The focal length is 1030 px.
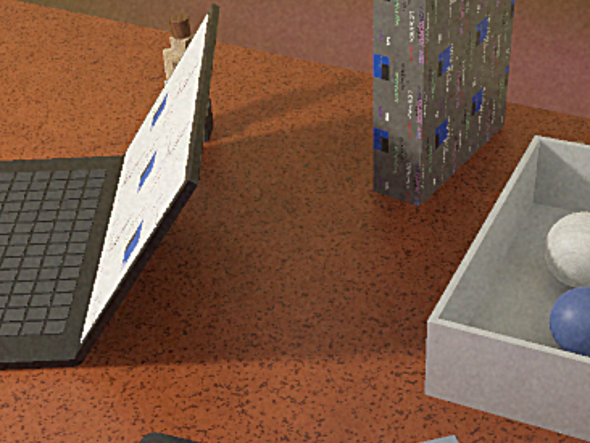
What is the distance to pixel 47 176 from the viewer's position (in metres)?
1.08

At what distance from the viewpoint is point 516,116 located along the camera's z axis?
45.82 inches

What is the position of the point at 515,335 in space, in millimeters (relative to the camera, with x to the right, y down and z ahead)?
(184, 96, 849)

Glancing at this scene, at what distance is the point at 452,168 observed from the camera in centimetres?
106.0

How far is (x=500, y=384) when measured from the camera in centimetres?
76.0

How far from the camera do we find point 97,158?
1103 millimetres

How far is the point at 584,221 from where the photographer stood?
34.11 inches

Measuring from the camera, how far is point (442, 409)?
2.578 feet

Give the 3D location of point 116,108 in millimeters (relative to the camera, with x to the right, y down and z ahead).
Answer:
(-209, -132, 1221)

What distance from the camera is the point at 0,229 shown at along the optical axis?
1.00m

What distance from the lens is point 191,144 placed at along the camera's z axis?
0.80m
